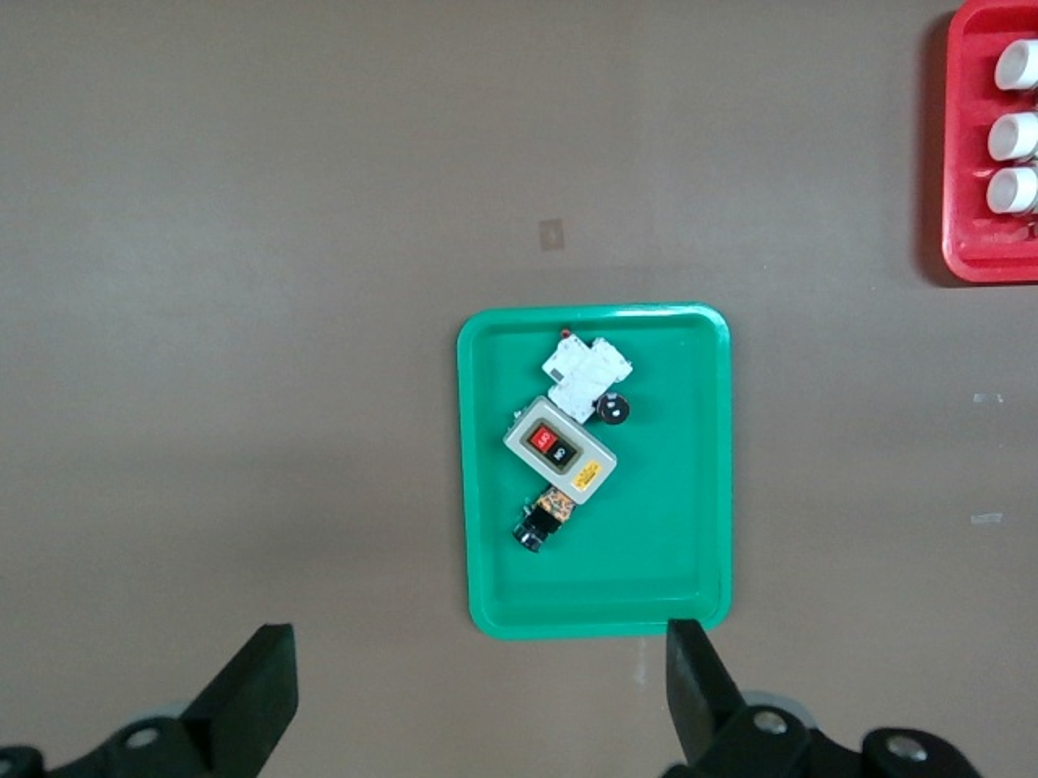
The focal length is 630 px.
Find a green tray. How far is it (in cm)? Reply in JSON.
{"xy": [639, 559], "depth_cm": 65.2}
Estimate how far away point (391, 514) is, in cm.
64.8
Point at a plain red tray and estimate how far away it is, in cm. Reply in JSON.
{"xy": [990, 247], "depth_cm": 61.9}
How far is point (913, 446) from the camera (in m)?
0.643
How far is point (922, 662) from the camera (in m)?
0.667
